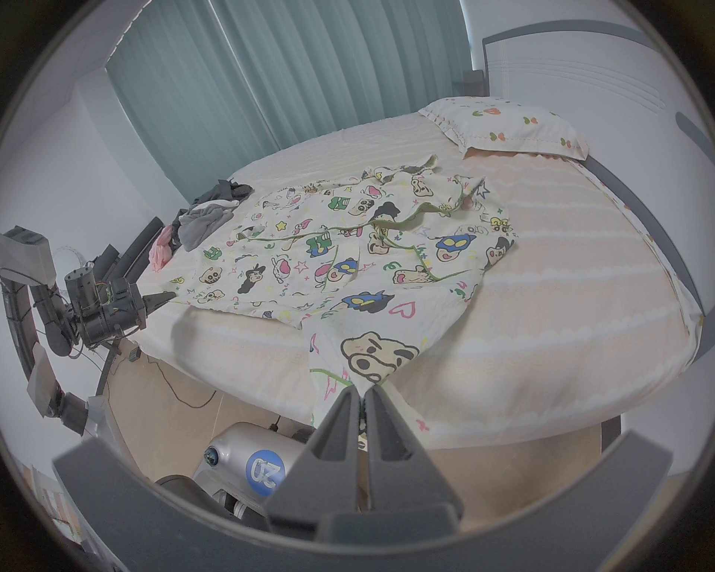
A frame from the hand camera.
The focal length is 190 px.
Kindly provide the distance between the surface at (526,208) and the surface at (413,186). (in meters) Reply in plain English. I'd say 0.200 m.
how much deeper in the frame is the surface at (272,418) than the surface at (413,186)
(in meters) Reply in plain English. Something like 0.254 m.
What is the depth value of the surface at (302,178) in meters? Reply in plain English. Close to 0.578 m.
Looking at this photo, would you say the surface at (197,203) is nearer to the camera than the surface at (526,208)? No.
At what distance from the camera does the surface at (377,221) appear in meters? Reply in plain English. About 0.292 m from the camera.
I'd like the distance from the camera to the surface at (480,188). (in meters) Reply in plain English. Roughly 0.244 m from the viewpoint.
